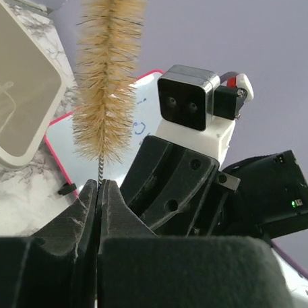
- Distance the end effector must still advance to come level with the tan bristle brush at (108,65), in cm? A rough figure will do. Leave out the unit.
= 2
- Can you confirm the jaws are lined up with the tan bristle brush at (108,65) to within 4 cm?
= no
